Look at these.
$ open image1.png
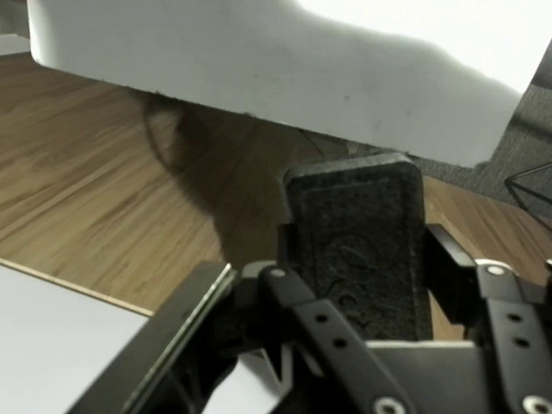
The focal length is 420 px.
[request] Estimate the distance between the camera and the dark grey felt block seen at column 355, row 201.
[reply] 159 mm
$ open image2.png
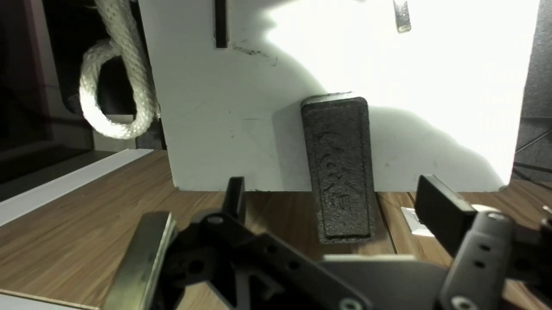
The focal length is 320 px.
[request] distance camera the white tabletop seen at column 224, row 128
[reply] 291 mm
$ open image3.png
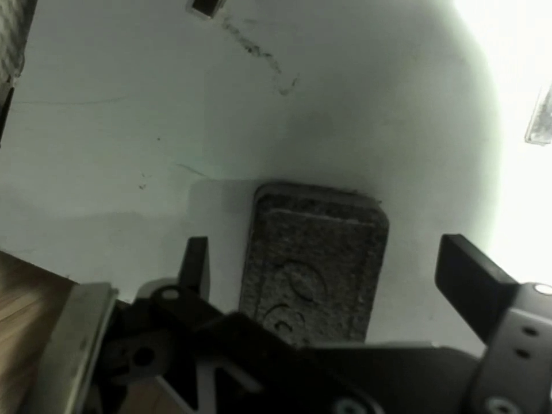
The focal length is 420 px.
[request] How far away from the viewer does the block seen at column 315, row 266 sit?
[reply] 161 mm
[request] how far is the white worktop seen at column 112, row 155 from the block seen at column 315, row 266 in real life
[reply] 101 mm
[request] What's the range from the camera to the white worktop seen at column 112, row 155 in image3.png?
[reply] 183 mm
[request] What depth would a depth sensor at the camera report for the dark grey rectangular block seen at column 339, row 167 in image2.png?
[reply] 255 mm
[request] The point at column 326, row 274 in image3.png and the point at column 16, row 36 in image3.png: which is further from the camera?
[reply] the point at column 16, row 36 in image3.png
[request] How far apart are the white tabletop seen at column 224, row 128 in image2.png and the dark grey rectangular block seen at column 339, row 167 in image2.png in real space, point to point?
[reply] 110 mm
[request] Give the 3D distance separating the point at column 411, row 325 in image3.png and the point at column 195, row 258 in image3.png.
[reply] 108 mm
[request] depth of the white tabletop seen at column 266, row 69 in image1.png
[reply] 252 mm
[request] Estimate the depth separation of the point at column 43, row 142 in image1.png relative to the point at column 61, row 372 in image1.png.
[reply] 336 mm
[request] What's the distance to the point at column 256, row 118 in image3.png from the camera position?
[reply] 179 mm
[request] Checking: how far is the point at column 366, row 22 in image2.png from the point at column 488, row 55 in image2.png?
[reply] 92 mm
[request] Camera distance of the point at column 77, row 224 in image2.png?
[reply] 757 mm
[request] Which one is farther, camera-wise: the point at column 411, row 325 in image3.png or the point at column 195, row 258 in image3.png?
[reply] the point at column 411, row 325 in image3.png
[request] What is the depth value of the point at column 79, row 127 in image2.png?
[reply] 1411 mm
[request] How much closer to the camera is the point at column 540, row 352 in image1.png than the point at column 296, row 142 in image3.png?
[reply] 95 mm
